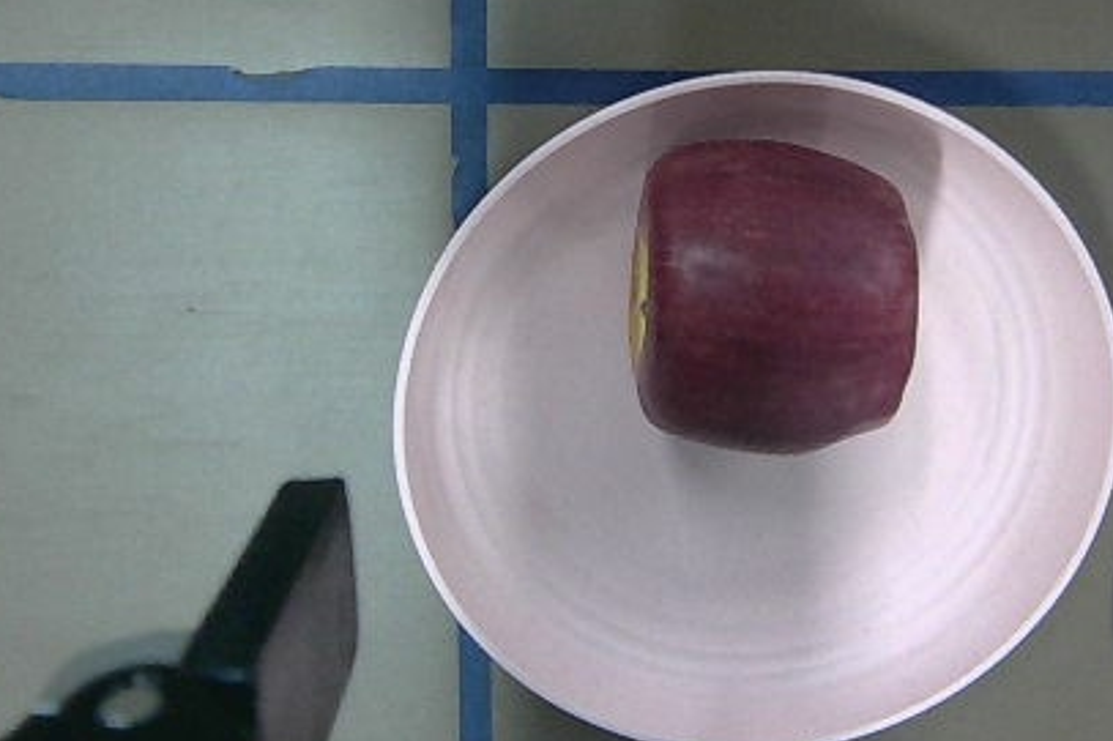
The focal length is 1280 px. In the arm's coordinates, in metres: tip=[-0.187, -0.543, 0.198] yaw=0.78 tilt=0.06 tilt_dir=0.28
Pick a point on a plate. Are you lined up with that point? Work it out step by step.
Plate: pixel (706, 600)
Going straight down, the gripper lands at: (674, 240)
Offset right in the picture ≈ 0.012 m
Offset up in the picture ≈ -0.130 m
Picture right, in the arm's axes = (cos(yaw), sin(yaw)) = (cos(0.78), sin(0.78)) = (0.711, 0.703)
Picture up, in the arm's axes = (-sin(yaw), cos(yaw)) = (-0.703, 0.711)
Move = offset right × picture right + offset up × picture up = 0.012 × (0.711, 0.703) + (-0.130) × (-0.703, 0.711) = (0.100, -0.084) m
Target = tip + move = (-0.187, -0.543) + (0.100, -0.084) = (-0.087, -0.627) m
Length of the move = √(0.100² + (-0.084)²) = 0.131 m
Lined up (within 0.02 m)? 0.131 ≥ 0.02, so no
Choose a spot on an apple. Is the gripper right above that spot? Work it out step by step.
Apple: pixel (772, 261)
Going straight down, the gripper lands at: (674, 240)
Offset right in the picture ≈ 0.022 m
Offset up in the picture ≈ -0.005 m
Picture right, in the arm's axes = (cos(yaw), sin(yaw)) = (cos(0.78), sin(0.78)) = (0.711, 0.703)
Picture up, in the arm's axes = (-sin(yaw), cos(yaw)) = (-0.703, 0.711)
Move = offset right × picture right + offset up × picture up = 0.022 × (0.711, 0.703) + (-0.005) × (-0.703, 0.711) = (0.019, 0.012) m
Target = tip + move = (-0.187, -0.543) + (0.019, 0.012) = (-0.168, -0.531) m
Length of the move = √(0.019² + 0.012²) = 0.022 m
Lined up (within 0.02 m)? 0.022 ≥ 0.02, so no
